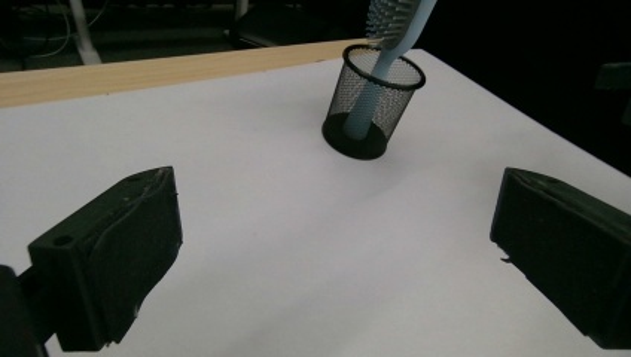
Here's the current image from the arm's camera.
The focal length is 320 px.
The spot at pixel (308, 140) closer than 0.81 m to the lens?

Yes.

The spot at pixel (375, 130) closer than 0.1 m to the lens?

No.

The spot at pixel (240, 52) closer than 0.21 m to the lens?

No.

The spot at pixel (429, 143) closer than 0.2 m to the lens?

No.

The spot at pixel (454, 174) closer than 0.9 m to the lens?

Yes.

